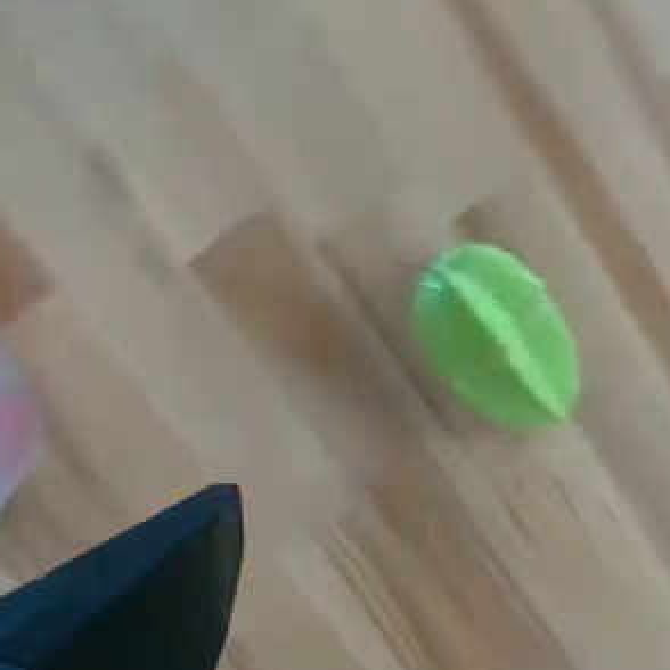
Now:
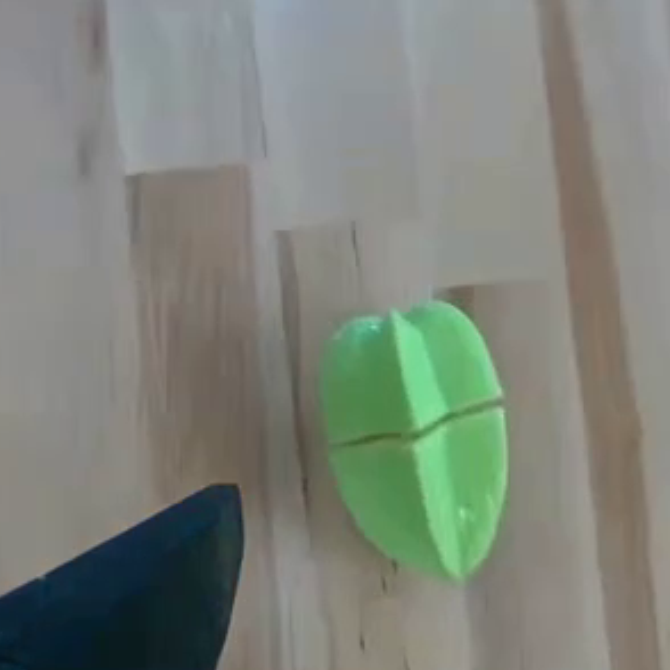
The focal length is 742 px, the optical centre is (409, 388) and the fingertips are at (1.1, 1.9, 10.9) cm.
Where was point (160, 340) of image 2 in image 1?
[279, 359]
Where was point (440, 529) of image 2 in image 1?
[546, 396]
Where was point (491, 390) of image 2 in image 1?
[533, 286]
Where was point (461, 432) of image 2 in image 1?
[531, 328]
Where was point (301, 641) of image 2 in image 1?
[480, 501]
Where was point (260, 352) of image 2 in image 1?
[353, 332]
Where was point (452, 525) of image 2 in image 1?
[551, 389]
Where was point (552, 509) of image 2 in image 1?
[604, 333]
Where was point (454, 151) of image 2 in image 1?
[411, 112]
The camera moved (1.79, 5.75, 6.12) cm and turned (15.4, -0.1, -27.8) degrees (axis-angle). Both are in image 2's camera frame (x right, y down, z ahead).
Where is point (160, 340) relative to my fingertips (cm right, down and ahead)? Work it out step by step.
In image 1: (279, 359)
Lens distortion: small
With the camera's turn undone = (279, 359) rotated by (-15.4, 0.1, 27.8) degrees = (259, 495)
Shift in y = 495 - 340 = 155 px
Pixels from centre = 495 - 388 = 107 px
Depth = (focal length * move down - pixels from centre * move ahead) / shift = (742 * 5.75 - 107 * 6.12) / 155 = (4266.5 - 654.84) / 155 = 3611.66 / 155 = 23.3 cm
Right of the camera = (x - centre x) * depth / focal length = (160 - 409) * 23.3 / 742 = -7.8 cm
Down from the camera = (y - centre y) * depth / focal length = (340 - 388) * 23.3 / 742 = -1.5 cm
From the fingertips = (right, down, depth) - fingertips = (-7.8, -1.5, 23.3) - (1.1, 1.9, 10.9) = (-8.9, -3.4, 12.4) cm
Between the fingers? no
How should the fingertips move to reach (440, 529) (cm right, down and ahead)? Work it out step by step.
In image 1: (546, 396)
Lens distortion: small
With the camera's turn undone = (546, 396) rotated by (-15.4, 0.1, 27.8) degrees = (484, 661)
Shift in y = 661 - 529 = 132 px
Pixels from centre = 661 - 388 = 273 px
Depth = (focal length * move down - pixels from centre * move ahead) / shift = (742 * 5.75 - 273 * 6.12) / 132 = (4266.5 - 1670.76) / 132 = 2595.74 / 132 = 19.7 cm
Right of the camera = (x - centre x) * depth / focal length = (440 - 409) * 19.7 / 742 = 0.8 cm
Down from the camera = (y - centre y) * depth / focal length = (529 - 388) * 19.7 / 742 = 3.7 cm
From the fingertips = (right, down, depth) - fingertips = (0.8, 3.7, 19.7) - (1.1, 1.9, 10.9) = (-0.3, 1.8, 8.8) cm
Between the fingers? no
